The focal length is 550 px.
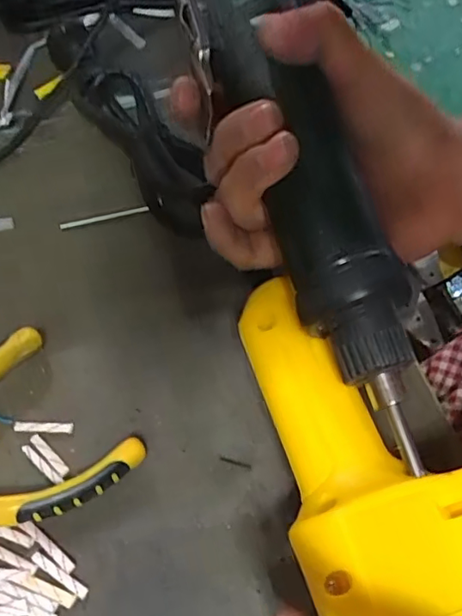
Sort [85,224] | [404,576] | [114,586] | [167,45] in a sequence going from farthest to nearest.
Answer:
[167,45], [85,224], [114,586], [404,576]

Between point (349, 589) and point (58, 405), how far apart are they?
165mm

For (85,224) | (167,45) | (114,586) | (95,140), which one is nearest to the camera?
(114,586)

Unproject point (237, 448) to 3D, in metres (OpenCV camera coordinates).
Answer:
(0.003, 0.066, 0.250)

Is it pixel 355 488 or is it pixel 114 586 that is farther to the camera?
pixel 114 586

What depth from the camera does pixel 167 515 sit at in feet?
0.755

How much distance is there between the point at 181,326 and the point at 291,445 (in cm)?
10.8

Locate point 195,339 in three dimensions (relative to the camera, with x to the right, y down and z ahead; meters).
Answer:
(-0.019, 0.018, 0.289)

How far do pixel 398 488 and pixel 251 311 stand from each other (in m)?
0.098

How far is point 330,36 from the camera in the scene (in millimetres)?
224

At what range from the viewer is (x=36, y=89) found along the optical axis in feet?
1.397

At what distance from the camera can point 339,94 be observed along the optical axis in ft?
0.764

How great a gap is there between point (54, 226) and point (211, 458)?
18.1cm

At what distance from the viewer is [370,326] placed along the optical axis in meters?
0.199

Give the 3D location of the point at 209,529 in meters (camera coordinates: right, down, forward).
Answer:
(-0.009, 0.096, 0.226)

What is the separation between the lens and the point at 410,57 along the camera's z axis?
170.8cm

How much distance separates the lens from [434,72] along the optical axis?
1.712 m

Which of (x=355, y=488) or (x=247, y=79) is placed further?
(x=247, y=79)

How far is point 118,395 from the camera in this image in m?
0.271

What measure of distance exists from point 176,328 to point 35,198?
14.0 cm

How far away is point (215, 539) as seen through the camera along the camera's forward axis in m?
0.223

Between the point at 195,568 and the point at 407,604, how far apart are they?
0.091 m

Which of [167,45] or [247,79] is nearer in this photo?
[247,79]
